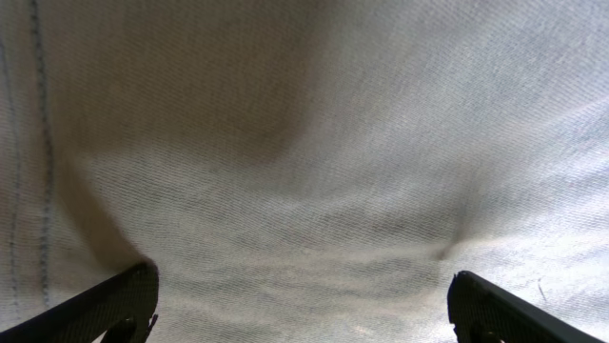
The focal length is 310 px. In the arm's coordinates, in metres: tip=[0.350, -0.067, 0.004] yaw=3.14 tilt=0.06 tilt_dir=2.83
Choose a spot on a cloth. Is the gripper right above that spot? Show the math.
Cloth: at (330, 151)
Going straight down, the gripper lands at: (301, 264)
Offset right in the image ≈ 0.008 m
Offset up in the image ≈ 0.041 m
Image right, in the arm's axes = (cos(yaw), sin(yaw)) = (cos(3.14), sin(3.14)) = (-1.000, 0.002)
Image up, in the arm's axes = (-sin(yaw), cos(yaw)) = (-0.002, -1.000)
Move = offset right × image right + offset up × image up = 0.008 × (-1.000, 0.002) + 0.041 × (-0.002, -1.000) = (-0.008, -0.041) m
Goal = tip + move = (0.350, -0.067) + (-0.008, -0.041) = (0.342, -0.108) m
Distance to move = √((-0.008)² + (-0.041)²) = 0.042 m
Lined up (within 0.02 m)? 0.042 ≥ 0.02, so no
